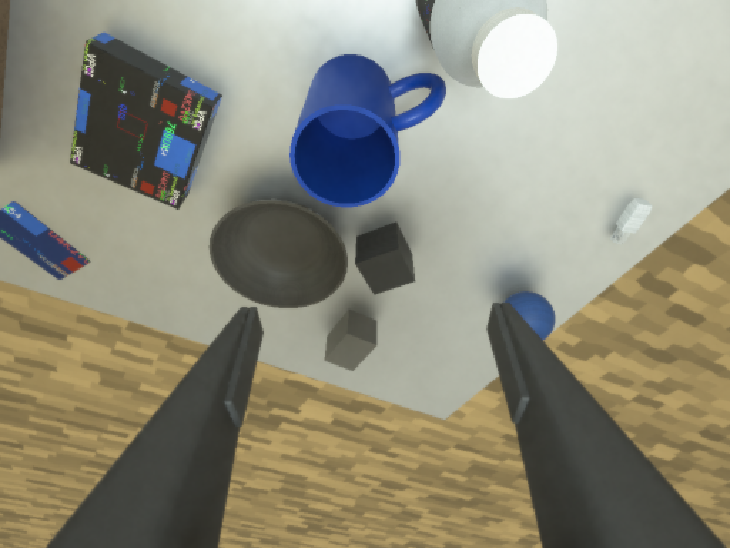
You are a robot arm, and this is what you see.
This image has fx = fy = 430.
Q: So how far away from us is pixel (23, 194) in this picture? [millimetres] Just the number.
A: 402
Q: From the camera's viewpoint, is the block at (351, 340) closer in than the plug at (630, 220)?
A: no
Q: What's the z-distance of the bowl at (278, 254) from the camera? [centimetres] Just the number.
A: 43.9
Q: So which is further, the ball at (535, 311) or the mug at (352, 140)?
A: ball
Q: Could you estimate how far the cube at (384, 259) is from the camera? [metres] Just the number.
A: 0.391
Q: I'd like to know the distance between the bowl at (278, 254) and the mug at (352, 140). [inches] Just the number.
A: 5.8
